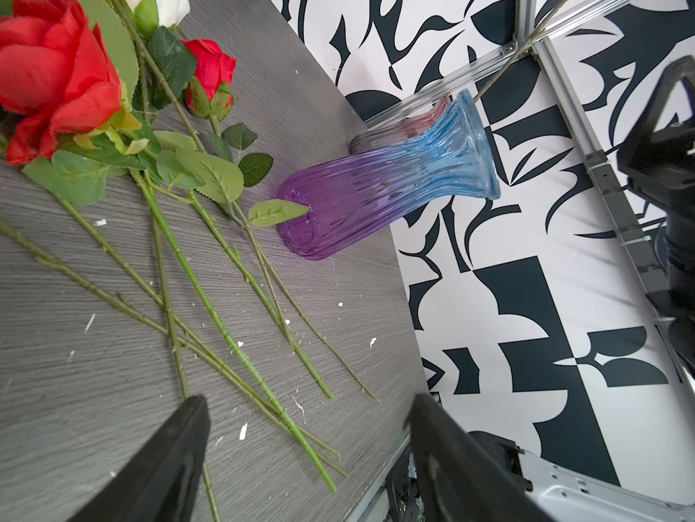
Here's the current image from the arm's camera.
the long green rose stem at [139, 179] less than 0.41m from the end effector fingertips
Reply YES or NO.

YES

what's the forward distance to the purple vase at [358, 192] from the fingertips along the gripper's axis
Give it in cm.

24.5cm

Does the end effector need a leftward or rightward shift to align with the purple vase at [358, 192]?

Right

